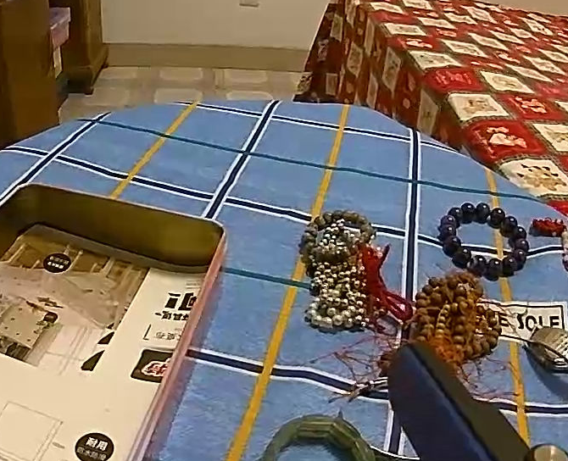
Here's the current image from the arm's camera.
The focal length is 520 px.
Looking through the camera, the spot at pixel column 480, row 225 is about 0.433 m away.
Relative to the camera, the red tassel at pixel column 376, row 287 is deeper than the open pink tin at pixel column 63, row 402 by 0.091 m.
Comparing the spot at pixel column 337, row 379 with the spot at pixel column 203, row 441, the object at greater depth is the spot at pixel column 337, row 379.
